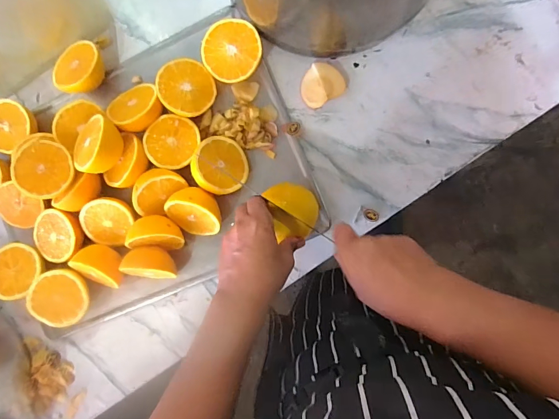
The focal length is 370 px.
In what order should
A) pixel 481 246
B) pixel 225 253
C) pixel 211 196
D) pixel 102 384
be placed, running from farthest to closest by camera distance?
1. pixel 481 246
2. pixel 102 384
3. pixel 211 196
4. pixel 225 253

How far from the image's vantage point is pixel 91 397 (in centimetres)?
54.1

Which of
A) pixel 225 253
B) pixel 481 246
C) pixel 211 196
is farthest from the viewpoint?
pixel 481 246

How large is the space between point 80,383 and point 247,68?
0.519 metres

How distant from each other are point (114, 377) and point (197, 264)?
0.227 meters

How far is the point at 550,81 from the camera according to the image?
0.467 m

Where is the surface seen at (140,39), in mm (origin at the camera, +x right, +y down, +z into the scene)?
(-204, -249, 524)

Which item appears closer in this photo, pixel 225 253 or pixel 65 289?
pixel 225 253

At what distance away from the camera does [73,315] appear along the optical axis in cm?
49.5

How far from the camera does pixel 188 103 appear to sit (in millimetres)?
471

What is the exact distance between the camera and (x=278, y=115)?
49.8 centimetres

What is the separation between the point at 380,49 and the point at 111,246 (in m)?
0.445

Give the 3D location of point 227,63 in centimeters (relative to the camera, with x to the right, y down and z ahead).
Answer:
(-6.8, -18.7, 46.8)

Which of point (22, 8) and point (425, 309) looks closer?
point (425, 309)

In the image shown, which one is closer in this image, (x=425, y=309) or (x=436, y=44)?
(x=425, y=309)

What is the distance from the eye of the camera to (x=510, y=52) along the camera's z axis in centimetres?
47.1

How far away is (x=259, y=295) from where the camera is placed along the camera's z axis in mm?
363

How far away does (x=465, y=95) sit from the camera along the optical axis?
479mm

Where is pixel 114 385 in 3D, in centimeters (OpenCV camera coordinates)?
(-25.3, 26.9, 54.5)

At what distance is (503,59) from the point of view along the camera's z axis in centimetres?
47.2

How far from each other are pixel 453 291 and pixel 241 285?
18.7cm

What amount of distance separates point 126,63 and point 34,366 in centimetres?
46.4

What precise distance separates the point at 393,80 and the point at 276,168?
0.185 meters
